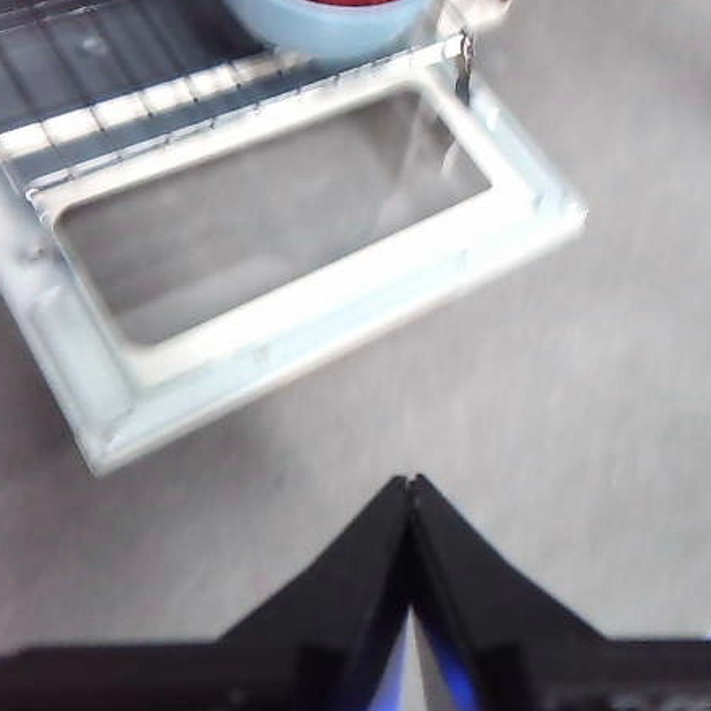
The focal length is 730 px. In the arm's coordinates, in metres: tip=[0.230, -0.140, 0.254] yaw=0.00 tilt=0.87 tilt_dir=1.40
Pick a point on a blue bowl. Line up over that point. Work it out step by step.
Blue bowl: at (333, 34)
Where the gripper would land: (305, 672)
Gap right in the picture ≈ -0.012 m (measured parallel to the ground, though from here the point appears right of the landing spot)
Gap up in the picture ≈ 0.306 m
Picture right, in the arm's axes = (cos(yaw), sin(yaw)) = (cos(0.00), sin(0.00)) = (1.000, 0.000)
Picture up, in the arm's axes = (-sin(yaw), cos(yaw)) = (0.000, 1.000)
Move = gap right × picture right + gap up × picture up = -0.012 × (1.000, 0.000) + 0.306 × (0.000, 1.000) = (-0.012, 0.306) m
Goal = tip + move = (0.230, -0.140) + (-0.012, 0.306) = (0.218, 0.166) m
Length of the move = √((-0.012)² + 0.306²) = 0.306 m
Lined up before the move (within 0.02 m)? 0.306 ≥ 0.02, so no
